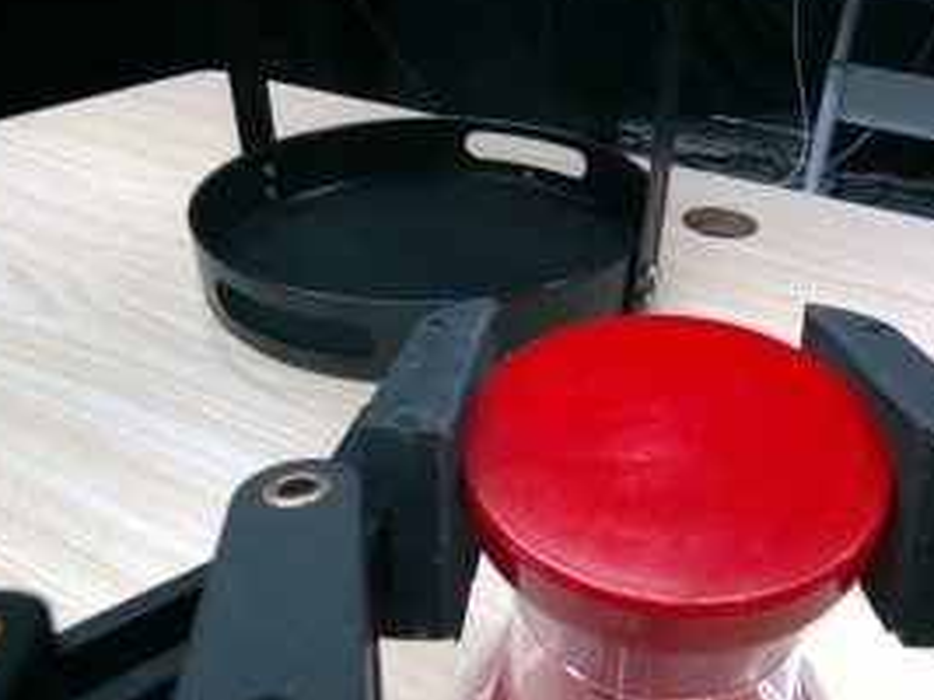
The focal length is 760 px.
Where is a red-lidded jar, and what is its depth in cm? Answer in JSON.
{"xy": [676, 460], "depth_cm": 7.5}
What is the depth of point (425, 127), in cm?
52.3
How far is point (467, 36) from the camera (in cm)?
177.4
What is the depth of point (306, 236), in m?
0.448
